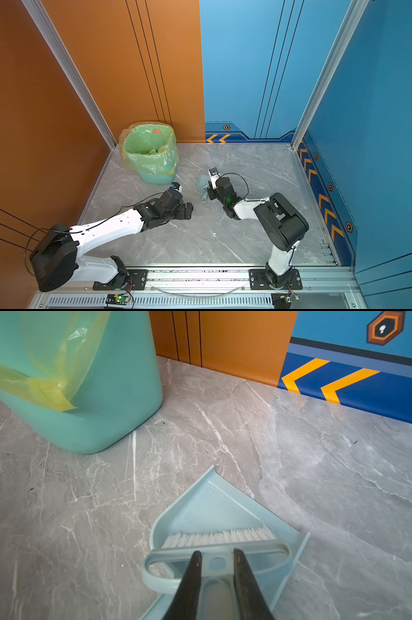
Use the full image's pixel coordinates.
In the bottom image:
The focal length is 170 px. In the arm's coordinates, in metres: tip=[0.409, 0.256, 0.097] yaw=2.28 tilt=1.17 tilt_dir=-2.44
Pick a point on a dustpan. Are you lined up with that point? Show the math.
Dustpan: at (204, 503)
Going straight down, the gripper lands at: (215, 559)
Gap right in the picture ~ -0.014 m
Gap up in the picture ~ 0.074 m
Picture right, in the arm's axes = (cos(yaw), sin(yaw)) = (cos(2.28), sin(2.28)) = (-0.651, 0.759)
Picture up, in the arm's axes = (-sin(yaw), cos(yaw)) = (-0.759, -0.651)
Move = gap right * picture right + gap up * picture up = -0.014 * (-0.651, 0.759) + 0.074 * (-0.759, -0.651) = (-0.047, -0.059) m
New position = tip + move = (0.409, 0.256) + (-0.047, -0.059) = (0.362, 0.197) m
Distance to move = sqrt((-0.047)**2 + (-0.059)**2) = 0.075 m
Lined up (within 0.02 m)? 0.075 >= 0.02, so no
